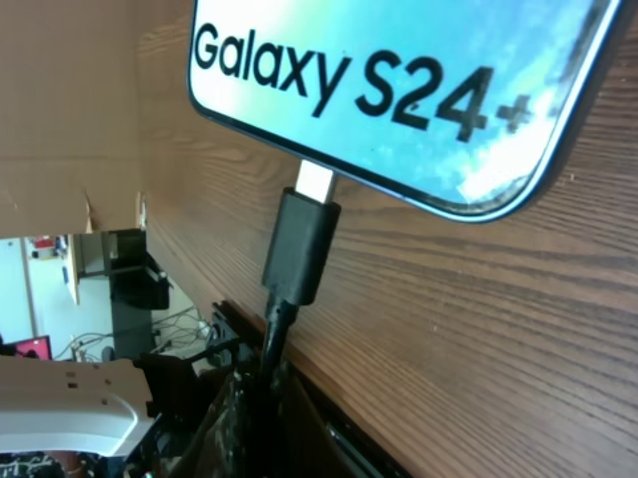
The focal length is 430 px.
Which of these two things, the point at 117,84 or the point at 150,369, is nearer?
the point at 150,369

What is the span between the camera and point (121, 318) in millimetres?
3398

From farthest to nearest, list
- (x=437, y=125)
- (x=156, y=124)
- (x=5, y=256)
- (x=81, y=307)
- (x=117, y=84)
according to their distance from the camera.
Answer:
(x=81, y=307) → (x=5, y=256) → (x=117, y=84) → (x=156, y=124) → (x=437, y=125)

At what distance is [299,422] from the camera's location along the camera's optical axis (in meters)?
0.069

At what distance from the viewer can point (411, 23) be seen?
0.056 metres

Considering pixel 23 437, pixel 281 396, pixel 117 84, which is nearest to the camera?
pixel 281 396

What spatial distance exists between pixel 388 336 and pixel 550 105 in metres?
0.295

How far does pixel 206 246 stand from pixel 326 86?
560 millimetres

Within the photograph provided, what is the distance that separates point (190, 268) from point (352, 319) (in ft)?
1.247

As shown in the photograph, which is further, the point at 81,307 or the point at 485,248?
the point at 81,307

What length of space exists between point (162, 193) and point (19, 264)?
3.143m

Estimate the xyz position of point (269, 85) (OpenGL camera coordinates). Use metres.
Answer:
(-0.008, 0.025, -0.071)

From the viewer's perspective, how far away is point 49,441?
29.1cm

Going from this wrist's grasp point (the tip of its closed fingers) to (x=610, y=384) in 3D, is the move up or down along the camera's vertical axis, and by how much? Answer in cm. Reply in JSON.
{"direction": "down", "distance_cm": 3.3}

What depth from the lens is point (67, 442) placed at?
0.301 meters

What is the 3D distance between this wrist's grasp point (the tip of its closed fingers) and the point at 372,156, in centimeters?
5.9

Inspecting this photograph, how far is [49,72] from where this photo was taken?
719 mm

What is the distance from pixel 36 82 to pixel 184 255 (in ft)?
1.374

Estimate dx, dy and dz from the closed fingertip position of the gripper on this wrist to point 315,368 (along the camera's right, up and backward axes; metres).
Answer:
(0.006, -0.089, -0.318)

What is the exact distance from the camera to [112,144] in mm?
822

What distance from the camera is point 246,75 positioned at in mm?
73

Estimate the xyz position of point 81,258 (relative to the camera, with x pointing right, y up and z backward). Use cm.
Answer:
(-190.0, -15.4, -326.4)

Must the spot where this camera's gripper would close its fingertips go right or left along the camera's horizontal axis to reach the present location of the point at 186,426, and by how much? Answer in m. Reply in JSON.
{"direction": "left", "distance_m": 0.102}

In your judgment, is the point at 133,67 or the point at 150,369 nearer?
the point at 150,369

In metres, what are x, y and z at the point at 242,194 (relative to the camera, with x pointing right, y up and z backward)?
(-0.089, 0.052, -0.493)

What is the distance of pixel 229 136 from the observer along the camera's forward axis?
0.503 metres

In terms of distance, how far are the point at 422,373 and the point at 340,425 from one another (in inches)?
4.09
